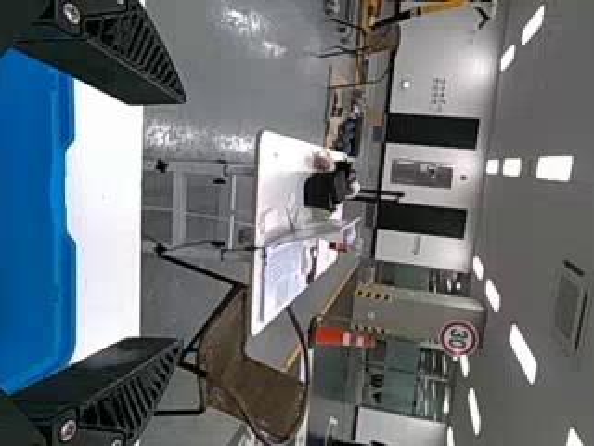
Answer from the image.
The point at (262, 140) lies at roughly 112.1 centimeters from the camera.
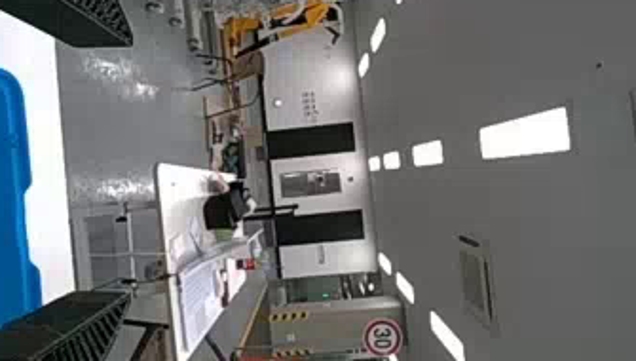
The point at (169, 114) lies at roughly 345.6 centimeters from the camera.
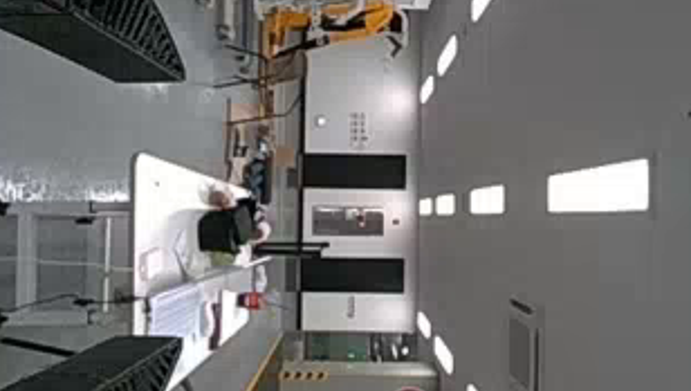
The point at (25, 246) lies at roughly 118.6 centimeters from the camera.
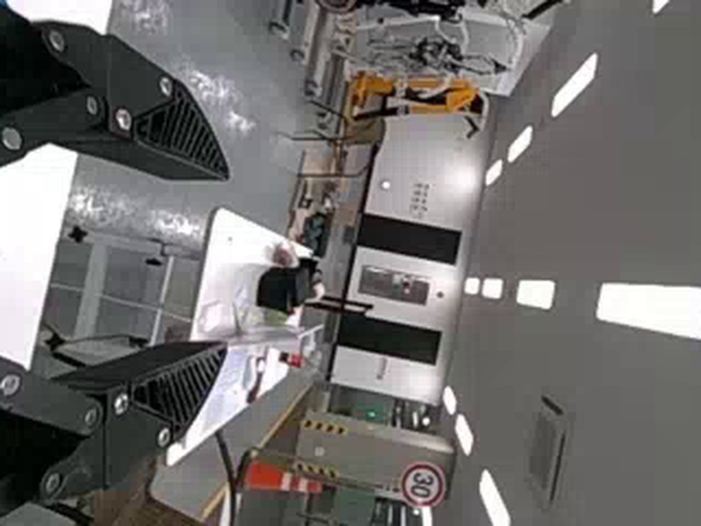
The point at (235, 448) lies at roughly 465.7 centimeters from the camera.
